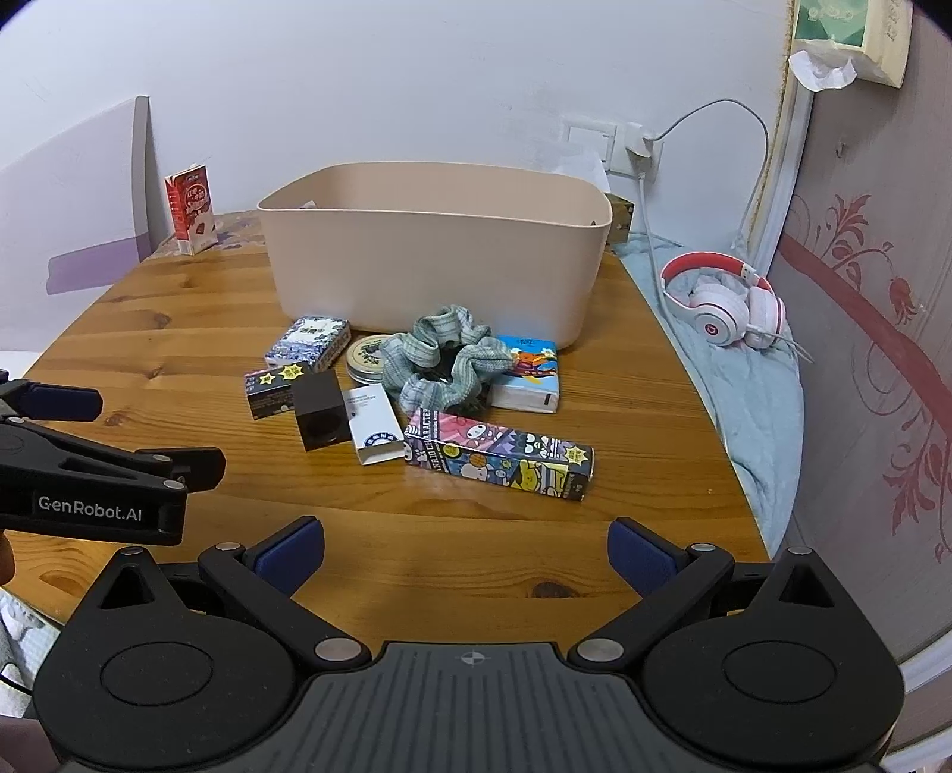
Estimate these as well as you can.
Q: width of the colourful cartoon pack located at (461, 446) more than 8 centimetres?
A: no
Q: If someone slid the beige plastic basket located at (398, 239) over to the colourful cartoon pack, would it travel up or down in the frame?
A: down
